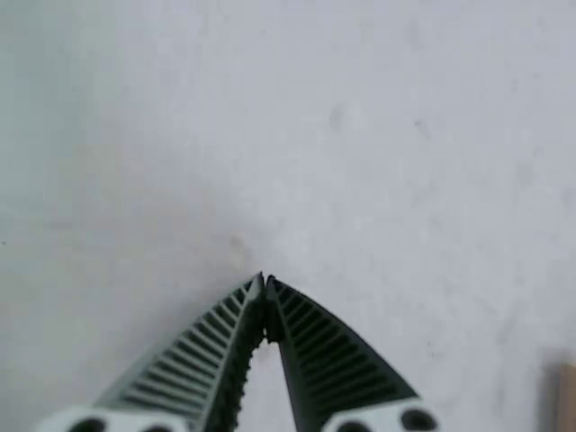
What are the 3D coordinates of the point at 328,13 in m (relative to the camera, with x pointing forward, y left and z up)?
(0.126, -0.015, 0.060)

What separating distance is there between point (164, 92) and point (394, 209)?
0.261ft

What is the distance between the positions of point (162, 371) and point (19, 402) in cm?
7.4

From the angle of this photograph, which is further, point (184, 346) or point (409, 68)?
point (409, 68)

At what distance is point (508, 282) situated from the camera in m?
0.13

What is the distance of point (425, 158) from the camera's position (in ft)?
0.42

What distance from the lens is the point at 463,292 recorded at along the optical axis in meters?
0.13

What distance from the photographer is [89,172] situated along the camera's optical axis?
12.7cm

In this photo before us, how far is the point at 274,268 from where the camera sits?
0.420 ft

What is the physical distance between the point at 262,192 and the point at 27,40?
86mm

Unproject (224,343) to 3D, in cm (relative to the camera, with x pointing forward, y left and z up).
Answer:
(10.1, 1.3, -3.3)

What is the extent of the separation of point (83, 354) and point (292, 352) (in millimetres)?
72

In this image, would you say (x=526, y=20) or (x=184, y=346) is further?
(x=526, y=20)

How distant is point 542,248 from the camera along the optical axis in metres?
0.13

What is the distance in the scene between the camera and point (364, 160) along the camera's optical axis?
12.7 centimetres

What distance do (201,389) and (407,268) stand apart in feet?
0.24

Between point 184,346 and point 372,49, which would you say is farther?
point 372,49

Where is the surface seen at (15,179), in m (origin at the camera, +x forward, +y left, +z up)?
(0.127, 0.081, 0.010)

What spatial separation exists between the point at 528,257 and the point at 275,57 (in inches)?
3.93

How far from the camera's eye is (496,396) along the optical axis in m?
0.13

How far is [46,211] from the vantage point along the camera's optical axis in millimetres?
128
